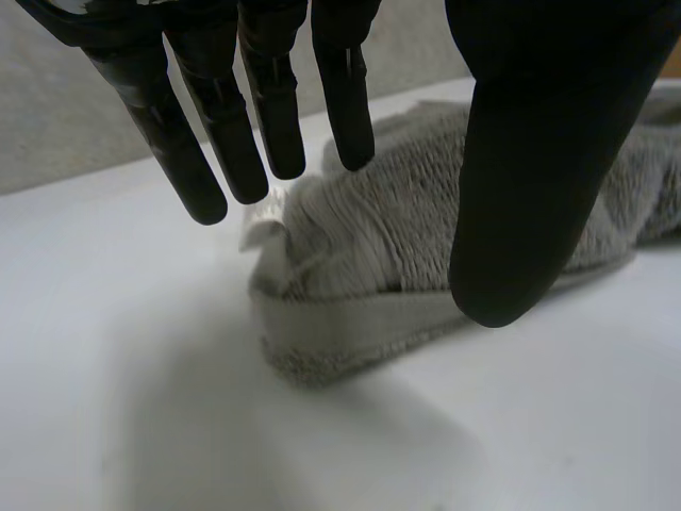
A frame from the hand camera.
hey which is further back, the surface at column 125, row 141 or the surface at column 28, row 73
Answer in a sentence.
Checking the surface at column 125, row 141 against the surface at column 28, row 73, the farther from the camera turns out to be the surface at column 125, row 141.
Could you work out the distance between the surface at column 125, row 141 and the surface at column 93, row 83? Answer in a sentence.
Between the surface at column 125, row 141 and the surface at column 93, row 83, the distance is 7.8 cm.
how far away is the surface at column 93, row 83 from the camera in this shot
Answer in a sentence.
Measured from the camera, the surface at column 93, row 83 is 53.1 cm away.
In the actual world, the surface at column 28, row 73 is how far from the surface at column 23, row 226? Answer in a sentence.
The actual distance between the surface at column 28, row 73 and the surface at column 23, row 226 is close to 21.1 cm.
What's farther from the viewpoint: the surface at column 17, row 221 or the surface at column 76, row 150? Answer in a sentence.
From the camera's viewpoint, the farther of the surface at column 17, row 221 and the surface at column 76, row 150 is the surface at column 76, row 150.
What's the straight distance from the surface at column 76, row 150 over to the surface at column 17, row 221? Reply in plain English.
Straight-line distance, the surface at column 76, row 150 to the surface at column 17, row 221: 15.8 cm.
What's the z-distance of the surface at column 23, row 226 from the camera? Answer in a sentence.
The estimated depth of the surface at column 23, row 226 from the camera is 41.4 cm.
